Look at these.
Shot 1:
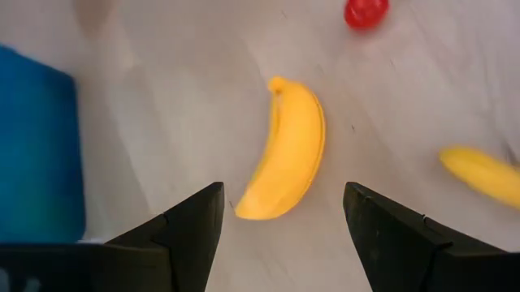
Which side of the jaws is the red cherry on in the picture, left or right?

Right

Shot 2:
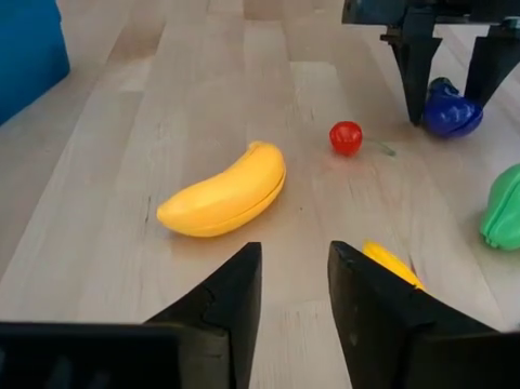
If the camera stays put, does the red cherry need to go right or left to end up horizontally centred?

Left

